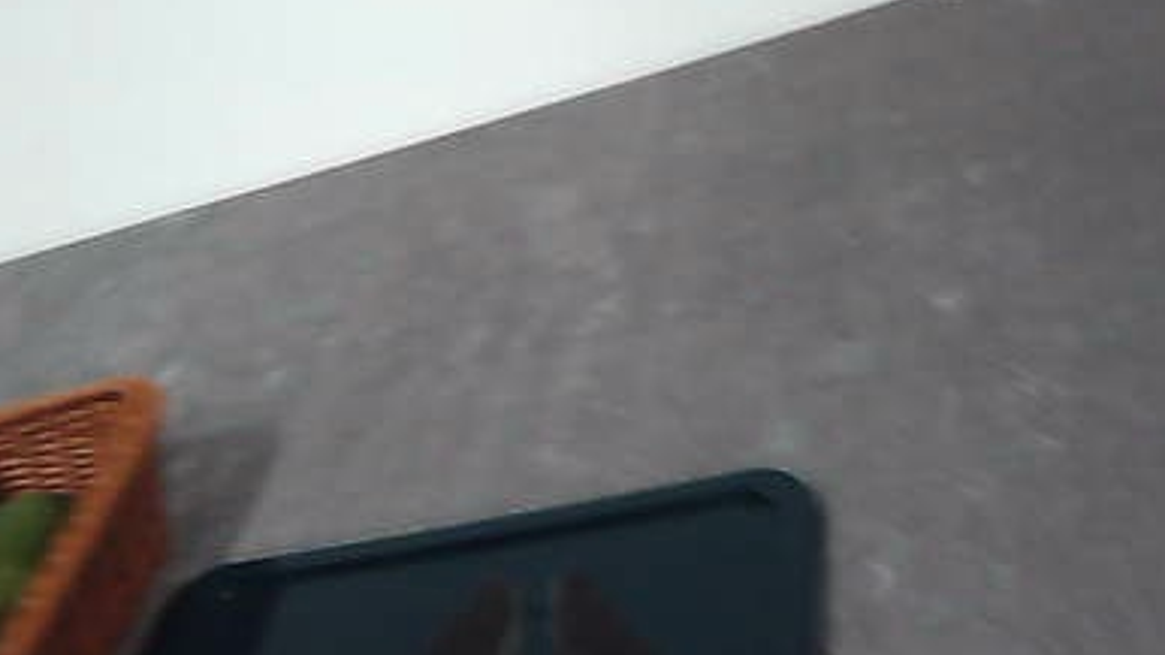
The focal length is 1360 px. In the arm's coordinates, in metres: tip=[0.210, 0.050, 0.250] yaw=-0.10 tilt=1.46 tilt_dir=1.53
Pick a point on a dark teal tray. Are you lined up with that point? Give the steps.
Dark teal tray: at (273, 653)
Spot straight below the gripper: below the picture
Error right in the picture ~ -0.202 m
Error up in the picture ~ 0.287 m
Picture right, in the arm's axes = (cos(yaw), sin(yaw)) = (cos(-0.10), sin(-0.10)) = (0.995, -0.100)
Picture up, in the arm's axes = (-sin(yaw), cos(yaw)) = (0.100, 0.995)
Move = error right * picture right + error up * picture up = -0.202 * (0.995, -0.100) + 0.287 * (0.100, 0.995) = (-0.172, 0.306) m
Goal = tip + move = (0.210, 0.050) + (-0.172, 0.306) = (0.038, 0.356) m
Length of the move = sqrt((-0.172)**2 + 0.306**2) = 0.351 m
Lined up (within 0.02 m)? 0.351 >= 0.02, so no
